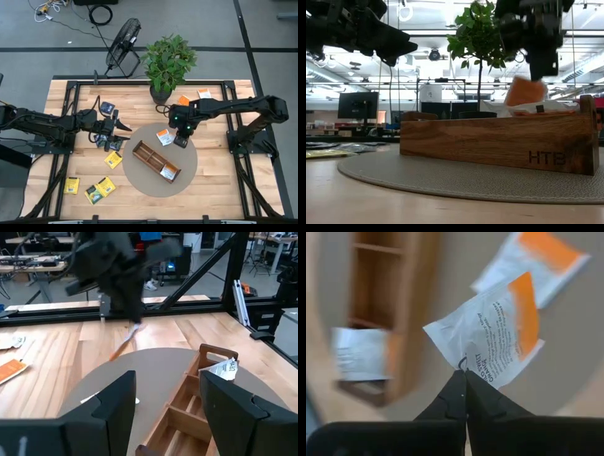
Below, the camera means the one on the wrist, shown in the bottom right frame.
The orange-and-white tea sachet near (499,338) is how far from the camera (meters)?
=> about 0.115 m
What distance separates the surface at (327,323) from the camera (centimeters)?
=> about 30.0 cm
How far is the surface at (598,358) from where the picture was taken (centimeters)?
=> about 19.1 cm
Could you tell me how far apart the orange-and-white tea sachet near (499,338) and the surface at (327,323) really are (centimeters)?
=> about 29.1 cm
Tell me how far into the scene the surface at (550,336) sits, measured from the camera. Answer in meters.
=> about 0.201 m
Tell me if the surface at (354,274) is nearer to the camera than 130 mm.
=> no
